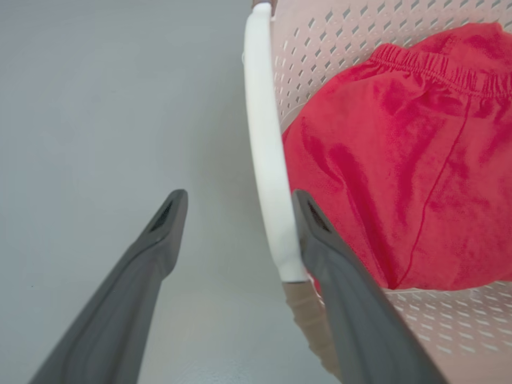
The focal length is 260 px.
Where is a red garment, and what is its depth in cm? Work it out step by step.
Pixel: (429, 137)
Opposite edges: (420, 42), (446, 289)
Span in pixels = √((446 - 420)² + (289 - 42)²) = 248 px
Actual span ≈ 17.3 cm
Distance = focal length · actual span / span in pixels = 260 · 17.3 / 248 = 18.1 cm
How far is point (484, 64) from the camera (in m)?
0.169
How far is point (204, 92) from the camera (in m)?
0.268
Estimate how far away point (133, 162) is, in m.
0.254
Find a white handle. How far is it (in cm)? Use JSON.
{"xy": [263, 119], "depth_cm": 9.2}
